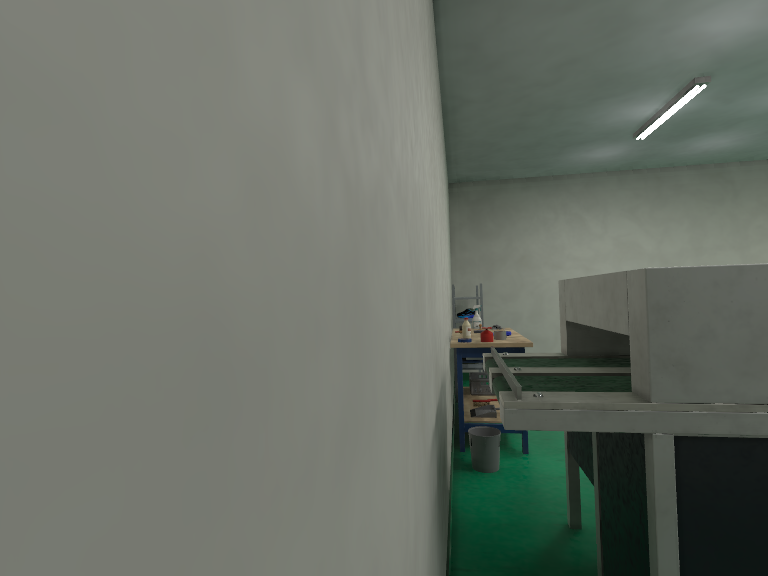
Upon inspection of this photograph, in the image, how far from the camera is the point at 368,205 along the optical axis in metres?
0.438

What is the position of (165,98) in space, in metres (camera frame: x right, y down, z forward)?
(-0.068, -0.059, 0.132)

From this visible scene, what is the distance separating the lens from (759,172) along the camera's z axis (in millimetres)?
5733

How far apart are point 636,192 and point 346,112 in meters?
6.805

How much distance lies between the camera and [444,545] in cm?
174.3

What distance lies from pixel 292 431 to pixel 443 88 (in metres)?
3.729

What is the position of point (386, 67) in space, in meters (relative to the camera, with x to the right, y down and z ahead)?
(0.004, -0.310, 0.594)

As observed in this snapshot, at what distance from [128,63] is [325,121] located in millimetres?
192

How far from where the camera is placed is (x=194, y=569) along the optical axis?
13.9cm

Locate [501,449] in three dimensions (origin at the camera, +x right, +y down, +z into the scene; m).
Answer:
(0.975, 1.341, 3.504)

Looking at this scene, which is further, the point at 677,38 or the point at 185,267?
the point at 677,38

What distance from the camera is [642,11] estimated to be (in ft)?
8.507

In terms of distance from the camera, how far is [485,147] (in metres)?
4.921

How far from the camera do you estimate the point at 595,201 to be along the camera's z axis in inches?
239.64

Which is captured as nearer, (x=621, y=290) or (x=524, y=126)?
(x=621, y=290)

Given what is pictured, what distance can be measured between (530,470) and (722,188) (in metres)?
5.258

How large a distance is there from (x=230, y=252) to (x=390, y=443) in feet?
1.368

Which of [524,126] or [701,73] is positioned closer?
[701,73]

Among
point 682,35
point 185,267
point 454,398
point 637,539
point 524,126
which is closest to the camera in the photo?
point 185,267

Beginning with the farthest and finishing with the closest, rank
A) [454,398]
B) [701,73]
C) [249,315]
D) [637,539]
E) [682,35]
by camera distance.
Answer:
[454,398]
[701,73]
[682,35]
[637,539]
[249,315]

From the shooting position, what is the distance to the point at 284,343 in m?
0.216

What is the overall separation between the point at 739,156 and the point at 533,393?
6.217 metres

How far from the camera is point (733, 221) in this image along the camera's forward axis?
18.958ft
